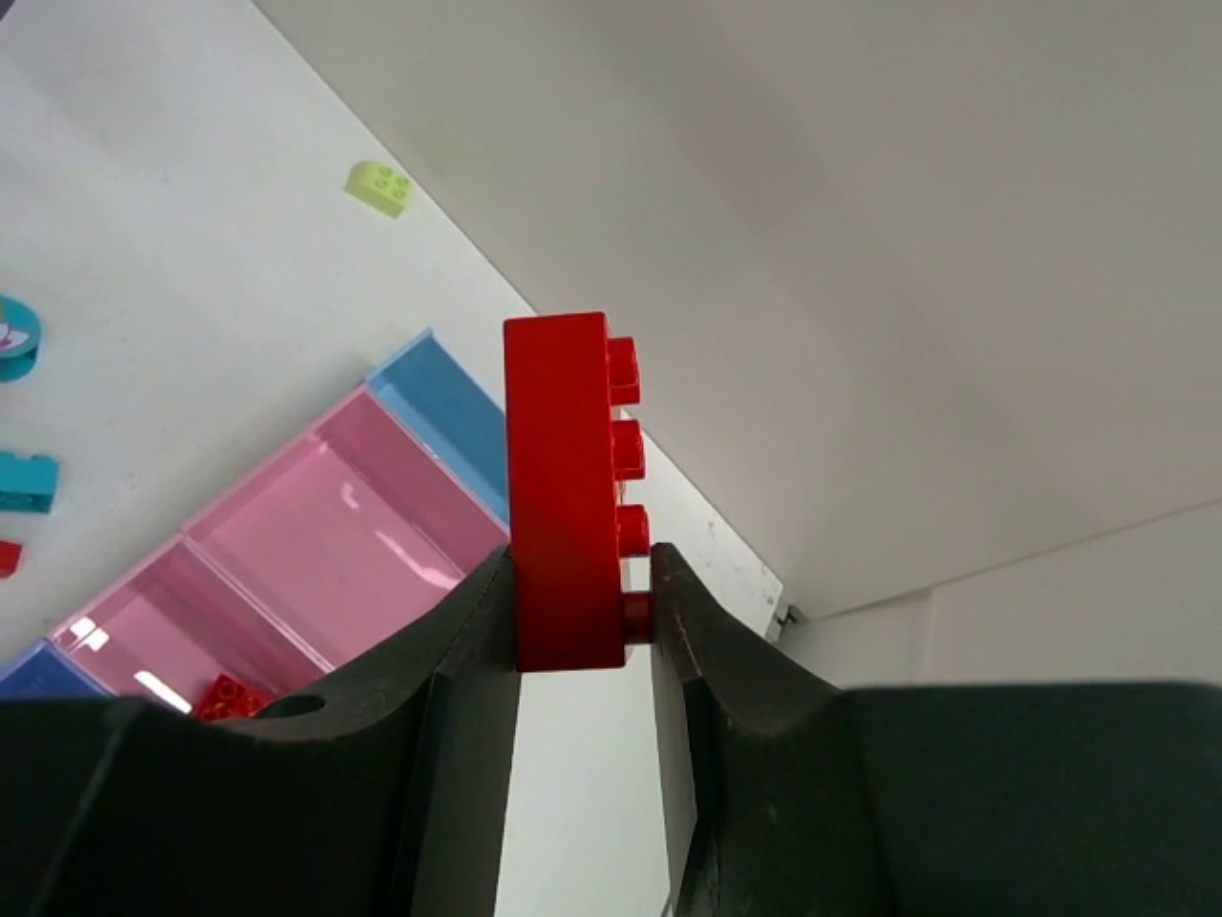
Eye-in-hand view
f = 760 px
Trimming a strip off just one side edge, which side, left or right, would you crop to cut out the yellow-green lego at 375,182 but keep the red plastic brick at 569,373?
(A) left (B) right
(A) left
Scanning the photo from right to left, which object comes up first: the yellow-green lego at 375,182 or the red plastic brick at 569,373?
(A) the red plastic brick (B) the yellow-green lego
(A) the red plastic brick
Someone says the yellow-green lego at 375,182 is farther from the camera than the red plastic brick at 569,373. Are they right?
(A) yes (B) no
(A) yes
